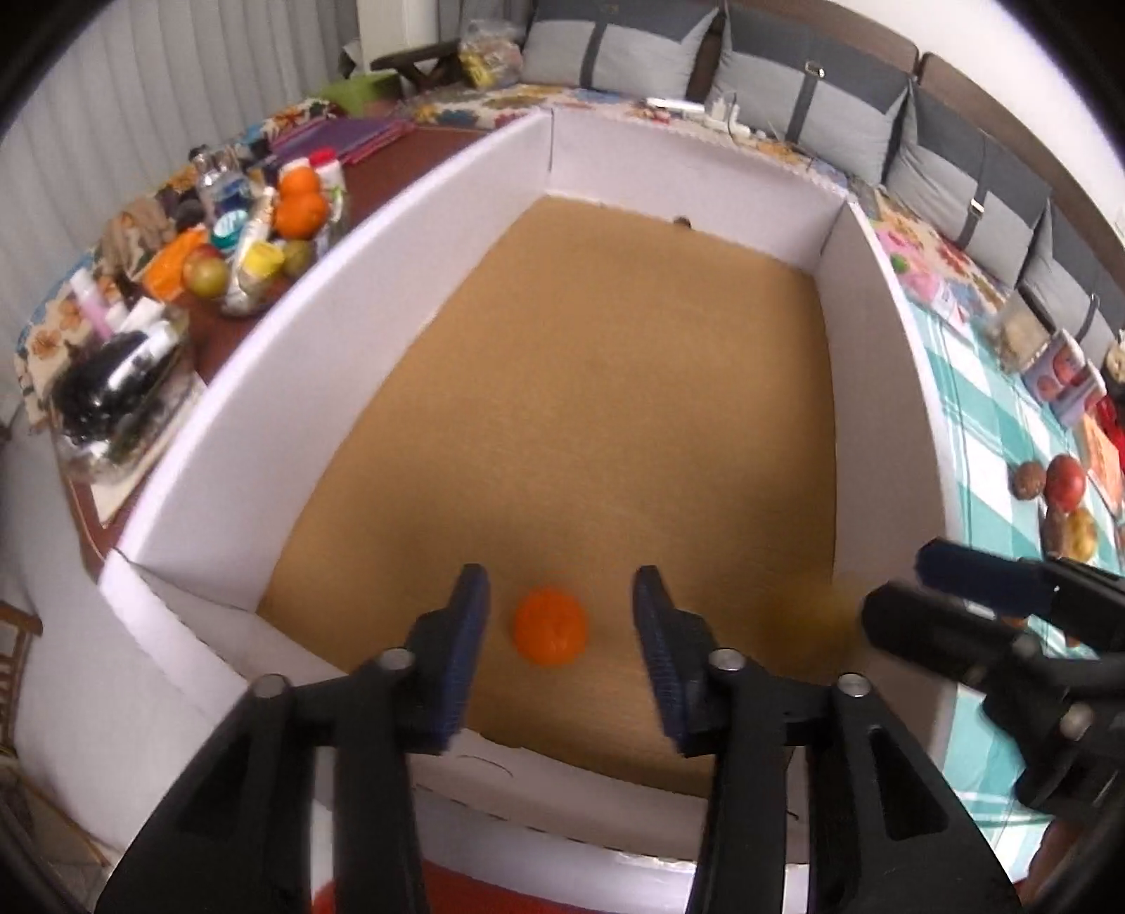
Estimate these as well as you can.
Can you tell whether the orange is broader than 80 millimeters?
(a) No
(b) Yes
(a)
Where along the depth axis is the big white box, counting from the camera?
(a) 166 millimeters
(b) 78 millimeters
(c) 37 millimeters
(d) 17 millimeters
(a)
